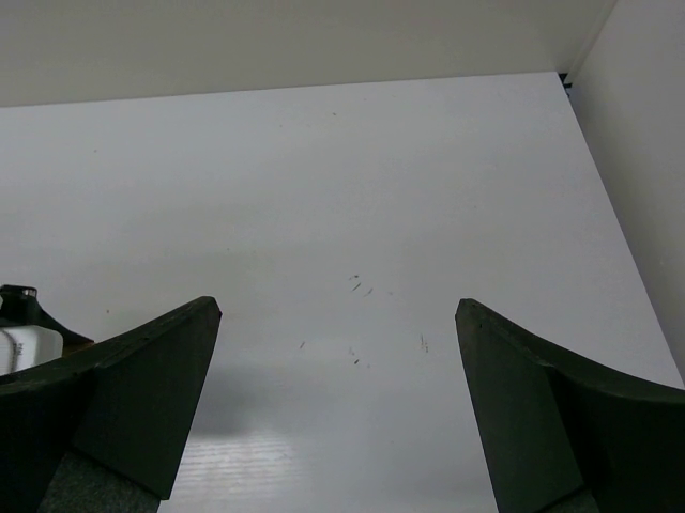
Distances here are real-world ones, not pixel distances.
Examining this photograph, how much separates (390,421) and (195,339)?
0.286 meters

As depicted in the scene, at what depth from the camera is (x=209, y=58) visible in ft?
1.676

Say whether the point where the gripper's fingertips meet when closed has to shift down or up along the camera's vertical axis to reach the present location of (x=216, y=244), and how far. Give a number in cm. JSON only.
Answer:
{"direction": "up", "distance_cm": 2.9}

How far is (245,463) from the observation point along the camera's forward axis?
1.187ft

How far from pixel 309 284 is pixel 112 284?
8.26 inches

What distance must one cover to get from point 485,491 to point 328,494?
132 millimetres

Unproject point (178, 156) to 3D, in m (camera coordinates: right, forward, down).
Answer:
(-0.214, 0.516, -0.120)

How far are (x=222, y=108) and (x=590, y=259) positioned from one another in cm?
47.8

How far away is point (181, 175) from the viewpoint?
0.503m

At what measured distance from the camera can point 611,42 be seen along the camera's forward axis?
0.498 meters

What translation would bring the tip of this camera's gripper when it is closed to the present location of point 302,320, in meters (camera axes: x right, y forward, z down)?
(-0.044, 0.269, 0.047)

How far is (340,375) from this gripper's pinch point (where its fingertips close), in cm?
26.2

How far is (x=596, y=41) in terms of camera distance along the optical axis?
1.721 ft

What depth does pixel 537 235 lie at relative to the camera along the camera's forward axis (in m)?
0.455

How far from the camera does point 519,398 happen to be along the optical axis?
94mm

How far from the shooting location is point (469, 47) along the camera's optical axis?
1.710 ft

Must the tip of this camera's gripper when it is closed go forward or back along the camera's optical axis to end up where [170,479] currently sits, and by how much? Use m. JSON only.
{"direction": "back", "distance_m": 0.036}

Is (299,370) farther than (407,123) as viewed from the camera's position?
No

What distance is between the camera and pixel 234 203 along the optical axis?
1.584 ft

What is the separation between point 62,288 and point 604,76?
676 millimetres

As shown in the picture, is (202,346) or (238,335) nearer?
(202,346)

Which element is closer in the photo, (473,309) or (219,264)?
(473,309)

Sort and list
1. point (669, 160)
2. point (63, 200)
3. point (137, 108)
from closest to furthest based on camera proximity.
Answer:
point (669, 160) → point (63, 200) → point (137, 108)

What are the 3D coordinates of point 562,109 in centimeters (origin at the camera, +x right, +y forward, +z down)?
(27.0, 53.5, -18.5)

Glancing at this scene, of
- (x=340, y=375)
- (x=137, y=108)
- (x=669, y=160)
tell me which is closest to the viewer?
(x=340, y=375)

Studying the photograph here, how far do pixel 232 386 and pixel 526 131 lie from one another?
1.467 ft

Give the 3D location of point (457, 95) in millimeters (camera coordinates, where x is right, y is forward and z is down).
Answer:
(138, 549, -207)
